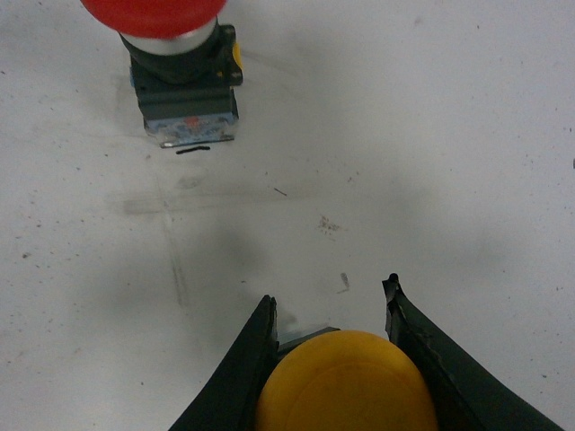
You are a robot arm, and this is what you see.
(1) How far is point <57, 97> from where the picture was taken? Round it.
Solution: 0.15 m
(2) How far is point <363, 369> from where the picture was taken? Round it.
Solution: 0.07 m
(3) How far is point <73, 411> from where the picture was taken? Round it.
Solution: 0.13 m
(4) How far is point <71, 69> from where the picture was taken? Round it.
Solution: 0.16 m
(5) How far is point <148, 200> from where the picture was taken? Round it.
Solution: 0.15 m
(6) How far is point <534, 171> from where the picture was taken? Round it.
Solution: 0.17 m
